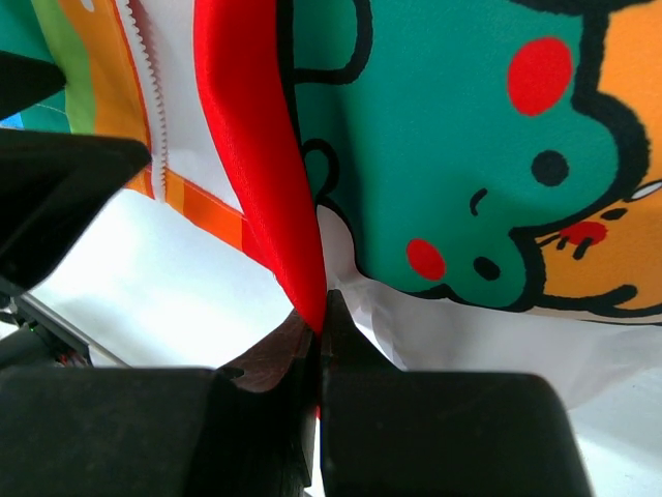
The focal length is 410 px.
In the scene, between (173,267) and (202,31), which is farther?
(173,267)

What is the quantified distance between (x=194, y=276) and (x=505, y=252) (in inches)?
7.26

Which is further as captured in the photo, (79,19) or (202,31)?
(79,19)

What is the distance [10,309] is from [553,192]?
25.23 inches

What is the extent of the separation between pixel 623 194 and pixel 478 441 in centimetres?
8.1

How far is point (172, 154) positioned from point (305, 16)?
0.11 meters

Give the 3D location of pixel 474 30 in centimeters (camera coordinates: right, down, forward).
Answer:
(2.9, -4.7, 8.8)

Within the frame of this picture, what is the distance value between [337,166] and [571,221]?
6.7 cm

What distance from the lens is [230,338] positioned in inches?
9.90

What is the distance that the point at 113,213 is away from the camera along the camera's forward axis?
0.26 meters

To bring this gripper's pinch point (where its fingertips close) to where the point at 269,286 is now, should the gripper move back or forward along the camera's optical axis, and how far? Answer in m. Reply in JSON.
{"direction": "forward", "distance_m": 0.053}

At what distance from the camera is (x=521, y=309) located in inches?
4.64

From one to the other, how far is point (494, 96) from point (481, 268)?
4.8 centimetres

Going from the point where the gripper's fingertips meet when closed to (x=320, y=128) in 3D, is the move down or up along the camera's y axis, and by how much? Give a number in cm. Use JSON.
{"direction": "up", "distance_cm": 5.5}

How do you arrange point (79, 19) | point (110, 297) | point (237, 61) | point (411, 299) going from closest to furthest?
point (237, 61), point (411, 299), point (79, 19), point (110, 297)

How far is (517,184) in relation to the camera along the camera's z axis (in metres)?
0.10

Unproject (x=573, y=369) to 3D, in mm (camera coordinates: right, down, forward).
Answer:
(72, 38, 124)

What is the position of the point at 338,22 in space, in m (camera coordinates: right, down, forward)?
(0.000, -0.058, 0.104)

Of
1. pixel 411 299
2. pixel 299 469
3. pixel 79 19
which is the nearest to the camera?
pixel 299 469

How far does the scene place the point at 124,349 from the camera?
382 millimetres

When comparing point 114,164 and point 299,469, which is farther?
point 114,164

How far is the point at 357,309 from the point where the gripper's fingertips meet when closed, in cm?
1.9

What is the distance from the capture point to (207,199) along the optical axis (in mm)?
194

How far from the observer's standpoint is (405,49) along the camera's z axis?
0.318 ft

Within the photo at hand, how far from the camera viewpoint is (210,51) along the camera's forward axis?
0.306ft

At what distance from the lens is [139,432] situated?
0.03 m

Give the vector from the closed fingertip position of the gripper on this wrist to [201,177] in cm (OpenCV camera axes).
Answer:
(-5.9, -5.1, 4.0)
